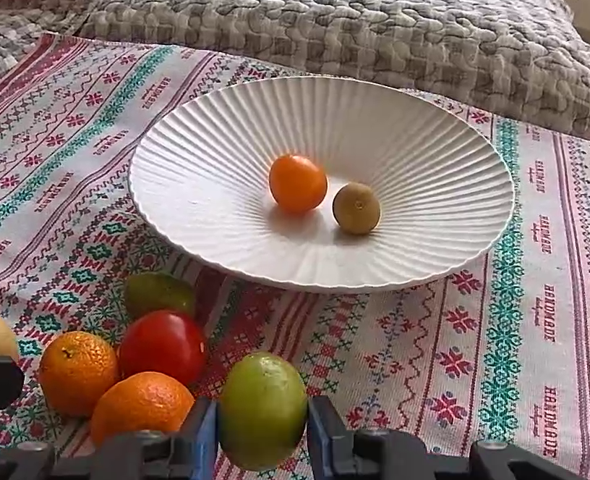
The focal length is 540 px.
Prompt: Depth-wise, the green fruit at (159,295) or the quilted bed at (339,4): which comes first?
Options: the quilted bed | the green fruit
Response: the green fruit

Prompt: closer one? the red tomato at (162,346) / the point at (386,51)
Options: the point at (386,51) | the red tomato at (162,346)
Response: the red tomato at (162,346)

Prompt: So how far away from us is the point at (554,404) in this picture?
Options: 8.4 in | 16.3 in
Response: 8.4 in

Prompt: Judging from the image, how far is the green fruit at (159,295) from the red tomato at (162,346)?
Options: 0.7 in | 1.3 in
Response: 1.3 in

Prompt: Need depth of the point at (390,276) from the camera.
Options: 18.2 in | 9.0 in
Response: 9.0 in

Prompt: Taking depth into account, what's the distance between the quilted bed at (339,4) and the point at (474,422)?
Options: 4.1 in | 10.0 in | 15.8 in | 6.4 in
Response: 15.8 in

